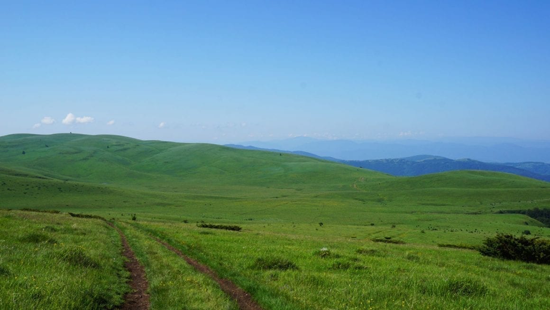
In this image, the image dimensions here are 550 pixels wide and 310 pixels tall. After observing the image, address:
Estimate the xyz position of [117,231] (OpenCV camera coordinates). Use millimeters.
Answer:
(-13312, 6506, 29531)

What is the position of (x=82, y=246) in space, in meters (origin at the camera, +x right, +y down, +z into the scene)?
(-9.14, 4.32, 16.53)

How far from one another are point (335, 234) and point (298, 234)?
10355 mm

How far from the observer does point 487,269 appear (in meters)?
19.2

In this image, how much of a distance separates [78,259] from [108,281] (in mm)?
2358

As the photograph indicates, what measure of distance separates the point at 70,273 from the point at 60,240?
794 centimetres

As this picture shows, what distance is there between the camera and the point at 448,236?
180ft

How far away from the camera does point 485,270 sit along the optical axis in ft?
61.2

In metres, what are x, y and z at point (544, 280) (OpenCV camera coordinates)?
(13.05, 6.06, 16.88)

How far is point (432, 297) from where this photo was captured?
11.8m

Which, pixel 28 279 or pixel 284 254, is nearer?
pixel 28 279

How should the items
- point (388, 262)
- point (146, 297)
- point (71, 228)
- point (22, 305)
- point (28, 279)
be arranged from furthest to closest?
point (71, 228) > point (388, 262) > point (146, 297) > point (28, 279) > point (22, 305)

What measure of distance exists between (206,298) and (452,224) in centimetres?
8246

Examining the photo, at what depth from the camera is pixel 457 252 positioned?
26812 mm

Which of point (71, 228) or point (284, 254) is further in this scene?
point (71, 228)

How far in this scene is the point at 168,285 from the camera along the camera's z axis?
11.5 metres

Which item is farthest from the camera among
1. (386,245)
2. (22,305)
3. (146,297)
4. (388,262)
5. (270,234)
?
(270,234)

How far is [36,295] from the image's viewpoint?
26.8ft

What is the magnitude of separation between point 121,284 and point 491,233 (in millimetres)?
68573

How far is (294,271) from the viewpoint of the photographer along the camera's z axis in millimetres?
14828

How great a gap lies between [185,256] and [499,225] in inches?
3131

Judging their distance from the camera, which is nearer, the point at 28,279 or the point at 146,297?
the point at 28,279

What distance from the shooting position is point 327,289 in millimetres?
12219
